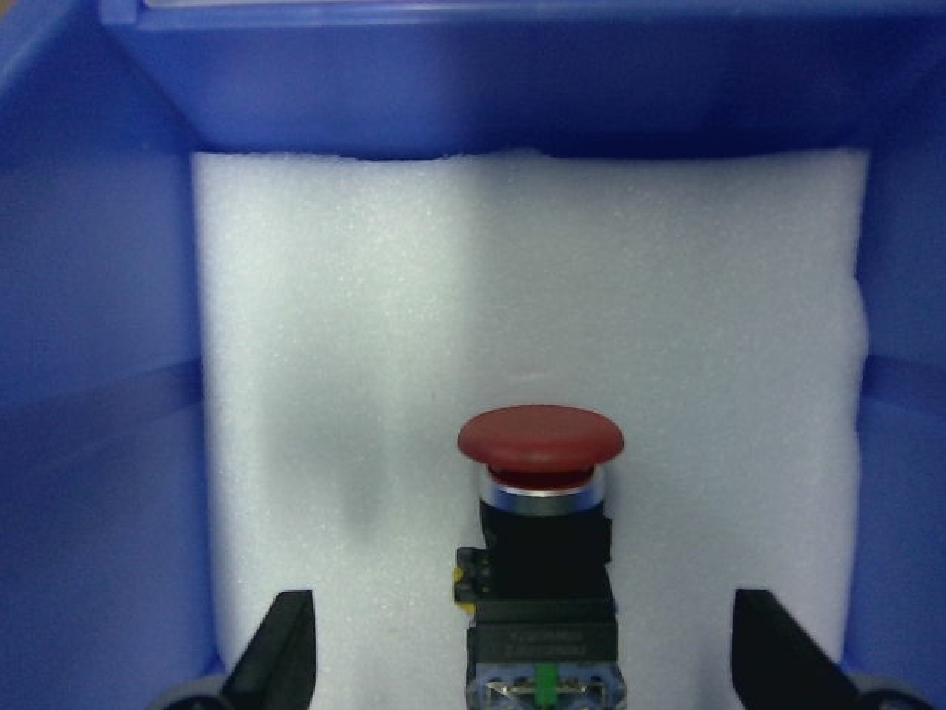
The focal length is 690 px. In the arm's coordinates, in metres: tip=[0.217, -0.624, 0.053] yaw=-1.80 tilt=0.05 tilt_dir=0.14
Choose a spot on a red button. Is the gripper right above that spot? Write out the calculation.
Red button: pixel (540, 440)
Where the gripper would land: (530, 603)
Offset right in the picture ≈ 0.003 m
Offset up in the picture ≈ 0.041 m
Picture right, in the arm's axes = (cos(yaw), sin(yaw)) = (cos(-1.80), sin(-1.80)) = (-0.227, -0.974)
Picture up, in the arm's axes = (-sin(yaw), cos(yaw)) = (0.974, -0.227)
Move = offset right × picture right + offset up × picture up = 0.003 × (-0.227, -0.974) + 0.041 × (0.974, -0.227) = (0.039, -0.012) m
New position = tip + move = (0.217, -0.624) + (0.039, -0.012) = (0.256, -0.636) m
Length of the move = √(0.039² + (-0.012)²) = 0.041 m
Lined up (within 0.02 m)? 0.041 ≥ 0.02, so no
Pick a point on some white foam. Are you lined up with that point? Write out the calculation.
White foam: pixel (389, 302)
Where the gripper would land: (530, 603)
Offset right in the picture ≈ -0.034 m
Offset up in the picture ≈ 0.071 m
Picture right, in the arm's axes = (cos(yaw), sin(yaw)) = (cos(-1.80), sin(-1.80)) = (-0.227, -0.974)
Picture up, in the arm's axes = (-sin(yaw), cos(yaw)) = (0.974, -0.227)
Move = offset right × picture right + offset up × picture up = -0.034 × (-0.227, -0.974) + 0.071 × (0.974, -0.227) = (0.077, 0.017) m
New position = tip + move = (0.217, -0.624) + (0.077, 0.017) = (0.294, -0.607) m
Length of the move = √(0.077² + 0.017²) = 0.079 m
Lined up (within 0.02 m)? 0.079 ≥ 0.02, so no
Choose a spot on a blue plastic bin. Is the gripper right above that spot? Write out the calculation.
Blue plastic bin: pixel (116, 88)
Where the gripper would land: (530, 603)
Offset right in the picture ≈ -0.085 m
Offset up in the picture ≈ 0.116 m
Picture right, in the arm's axes = (cos(yaw), sin(yaw)) = (cos(-1.80), sin(-1.80)) = (-0.227, -0.974)
Picture up, in the arm's axes = (-sin(yaw), cos(yaw)) = (0.974, -0.227)
Move = offset right × picture right + offset up × picture up = -0.085 × (-0.227, -0.974) + 0.116 × (0.974, -0.227) = (0.132, 0.056) m
New position = tip + move = (0.217, -0.624) + (0.132, 0.056) = (0.349, -0.568) m
Length of the move = √(0.132² + 0.056²) = 0.143 m
Lined up (within 0.02 m)? 0.143 ≥ 0.02, so no
